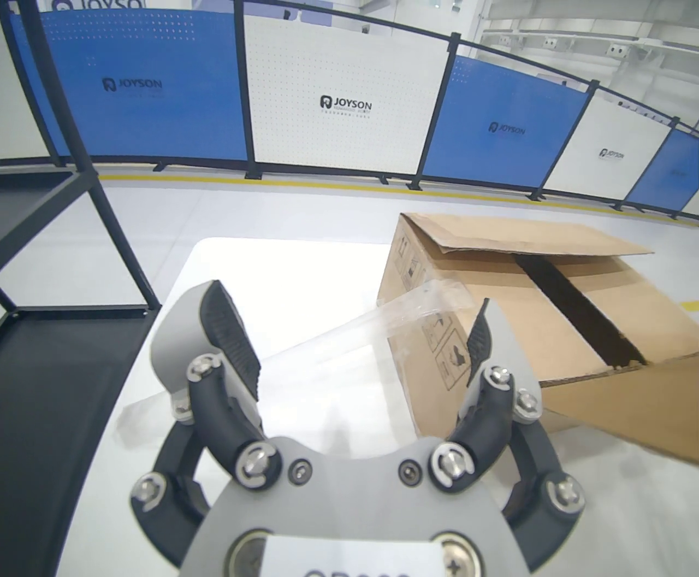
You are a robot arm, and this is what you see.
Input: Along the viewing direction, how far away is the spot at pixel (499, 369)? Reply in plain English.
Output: The camera is 0.09 metres from the spot at pixel (499, 369).
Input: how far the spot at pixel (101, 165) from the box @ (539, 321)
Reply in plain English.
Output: I get 3.06 metres.
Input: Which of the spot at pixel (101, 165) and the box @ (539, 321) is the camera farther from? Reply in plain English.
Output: The spot at pixel (101, 165) is further away.
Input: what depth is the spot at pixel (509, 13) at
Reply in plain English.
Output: Somewhere near 2.68 metres.
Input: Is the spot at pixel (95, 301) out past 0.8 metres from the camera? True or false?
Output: True
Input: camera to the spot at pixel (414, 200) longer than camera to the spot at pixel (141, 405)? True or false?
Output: True
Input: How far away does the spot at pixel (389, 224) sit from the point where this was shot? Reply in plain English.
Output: The spot at pixel (389, 224) sits about 1.98 metres away.
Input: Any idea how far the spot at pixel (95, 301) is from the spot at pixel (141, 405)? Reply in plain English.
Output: Somewhere around 1.27 metres.
